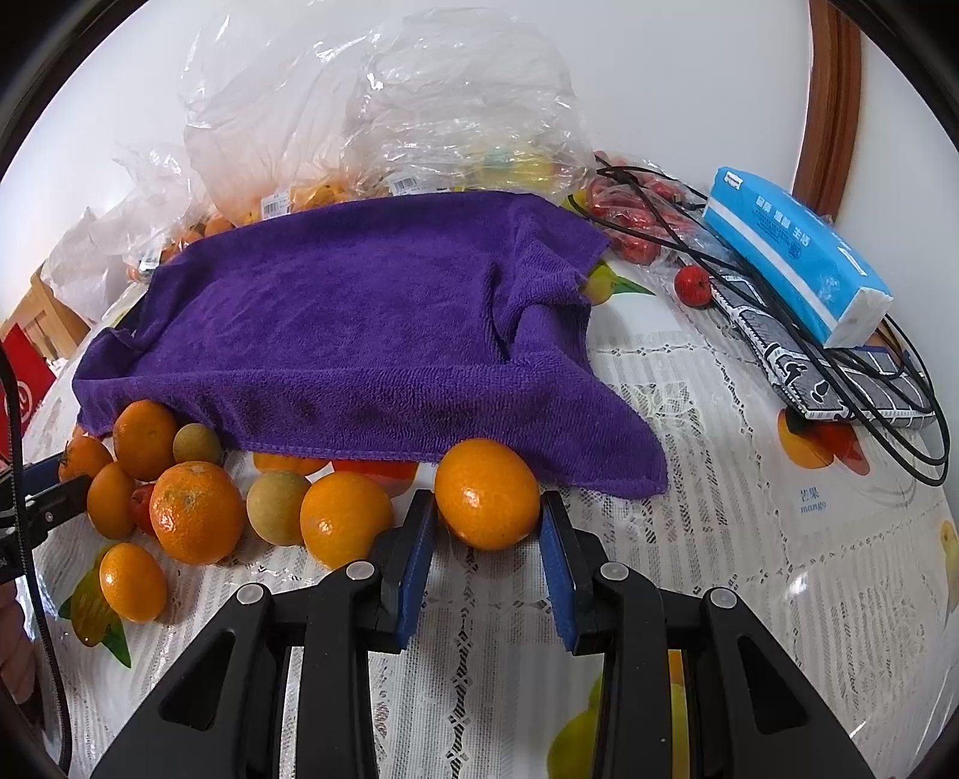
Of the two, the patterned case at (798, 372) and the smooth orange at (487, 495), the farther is the patterned case.
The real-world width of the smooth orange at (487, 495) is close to 1.2 inches.
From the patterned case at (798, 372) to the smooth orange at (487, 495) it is 6.6 inches.
